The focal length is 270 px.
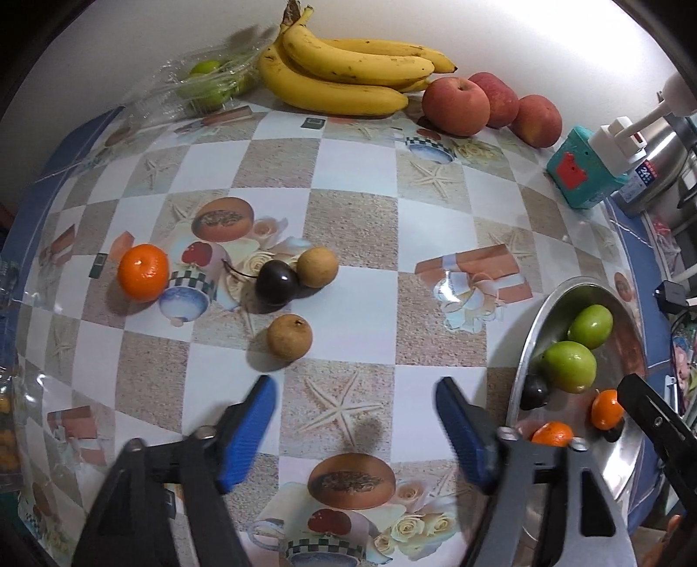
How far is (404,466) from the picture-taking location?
143mm

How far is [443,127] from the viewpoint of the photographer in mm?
222

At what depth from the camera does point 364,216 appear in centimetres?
18.6

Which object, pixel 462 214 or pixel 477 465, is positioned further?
pixel 462 214

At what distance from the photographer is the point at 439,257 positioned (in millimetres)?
184

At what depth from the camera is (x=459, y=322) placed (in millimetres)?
173

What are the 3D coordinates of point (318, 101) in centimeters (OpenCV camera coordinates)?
(-3.4, -20.3, 20.6)

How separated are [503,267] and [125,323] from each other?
0.300 metres

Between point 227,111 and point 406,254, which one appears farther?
point 227,111

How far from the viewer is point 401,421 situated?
0.152m

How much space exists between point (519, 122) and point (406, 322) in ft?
1.067

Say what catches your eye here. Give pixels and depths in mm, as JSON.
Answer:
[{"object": "orange", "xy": [143, 273], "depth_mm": 132}, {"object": "bowl", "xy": [528, 350], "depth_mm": 138}, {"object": "dark plum", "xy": [277, 280], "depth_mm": 150}]

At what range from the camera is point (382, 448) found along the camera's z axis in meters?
0.146

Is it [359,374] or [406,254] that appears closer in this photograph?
[359,374]

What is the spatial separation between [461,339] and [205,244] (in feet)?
0.638

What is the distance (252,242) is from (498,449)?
18.3 centimetres

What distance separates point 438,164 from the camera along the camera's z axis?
21.2 centimetres

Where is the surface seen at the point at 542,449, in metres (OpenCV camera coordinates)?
(0.062, 0.046, 0.062)
